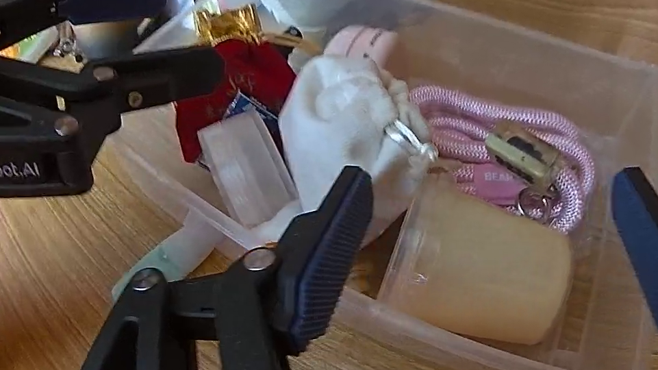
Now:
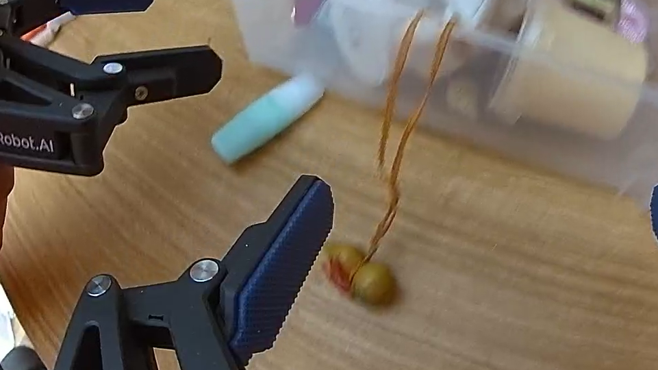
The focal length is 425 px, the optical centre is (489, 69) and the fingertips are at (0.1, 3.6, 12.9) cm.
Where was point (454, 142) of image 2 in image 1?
[344, 322]
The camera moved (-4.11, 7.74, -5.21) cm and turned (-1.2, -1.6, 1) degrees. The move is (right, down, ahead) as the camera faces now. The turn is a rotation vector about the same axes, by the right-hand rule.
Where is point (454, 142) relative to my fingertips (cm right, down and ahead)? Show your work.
Same point in image 1: (344, 322)
Lens distortion: too large to triangulate
Depth by eye ≈ 22.4 cm
Right of the camera = (x − centre x) × depth / focal length = (454 − 489) × 22.4 / 425 = -1.8 cm
Down from the camera = (y − centre y) × depth / focal length = (142 − 69) × 22.4 / 425 = 3.8 cm
Offset = (right, down, depth) − fingertips = (-1.8, 3.8, 22.4) − (0.1, 3.6, 12.9) = (-1.9, 0.2, 9.5) cm
Between the fingers? no
